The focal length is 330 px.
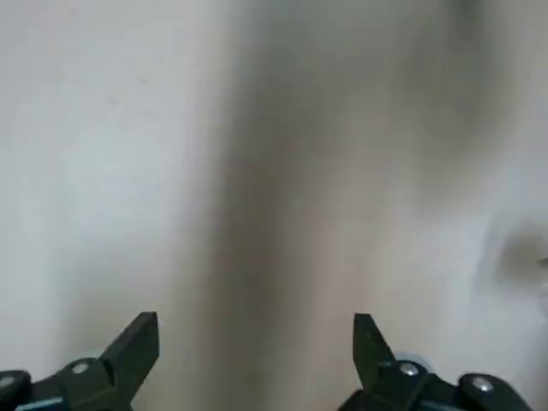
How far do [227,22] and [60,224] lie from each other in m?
0.329

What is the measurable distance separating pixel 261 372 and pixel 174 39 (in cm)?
47.8

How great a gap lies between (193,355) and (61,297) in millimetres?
199

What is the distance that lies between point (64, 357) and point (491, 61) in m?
0.719

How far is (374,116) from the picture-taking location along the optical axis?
44.1cm

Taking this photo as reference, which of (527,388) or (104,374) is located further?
(527,388)

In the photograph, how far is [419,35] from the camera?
16.73 inches

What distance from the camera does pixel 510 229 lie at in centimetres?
50.7

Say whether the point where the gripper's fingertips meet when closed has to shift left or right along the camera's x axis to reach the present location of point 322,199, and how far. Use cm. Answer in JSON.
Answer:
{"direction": "right", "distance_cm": 7.3}

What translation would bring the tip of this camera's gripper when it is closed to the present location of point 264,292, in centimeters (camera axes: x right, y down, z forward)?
(-0.8, 6.8, 32.4)

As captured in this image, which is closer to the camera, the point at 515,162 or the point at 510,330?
the point at 515,162

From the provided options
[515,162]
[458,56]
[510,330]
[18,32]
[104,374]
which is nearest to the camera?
[104,374]

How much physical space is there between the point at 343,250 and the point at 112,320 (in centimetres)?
34.1

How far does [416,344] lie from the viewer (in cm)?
53.3

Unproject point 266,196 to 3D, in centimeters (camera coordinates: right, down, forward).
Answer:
(-1.2, -1.9, 44.9)

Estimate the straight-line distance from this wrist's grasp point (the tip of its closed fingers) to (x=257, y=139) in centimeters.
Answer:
30.9

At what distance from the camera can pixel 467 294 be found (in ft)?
1.718

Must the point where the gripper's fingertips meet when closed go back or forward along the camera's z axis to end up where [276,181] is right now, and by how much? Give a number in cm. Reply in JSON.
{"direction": "forward", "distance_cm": 29.0}

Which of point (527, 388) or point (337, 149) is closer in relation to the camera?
point (337, 149)

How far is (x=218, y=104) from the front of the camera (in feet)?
1.360

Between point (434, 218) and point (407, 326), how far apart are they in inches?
6.99

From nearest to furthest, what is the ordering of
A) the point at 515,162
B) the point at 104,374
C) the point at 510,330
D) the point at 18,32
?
the point at 104,374 → the point at 18,32 → the point at 515,162 → the point at 510,330

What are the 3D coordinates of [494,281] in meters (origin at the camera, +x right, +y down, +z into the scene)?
(0.349, 0.113, 0.524)

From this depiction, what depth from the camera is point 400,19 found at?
0.418 m

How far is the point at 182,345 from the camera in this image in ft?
1.585

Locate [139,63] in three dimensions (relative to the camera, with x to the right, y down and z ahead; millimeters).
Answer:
(-163, -175, 393)

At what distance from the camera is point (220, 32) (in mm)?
396
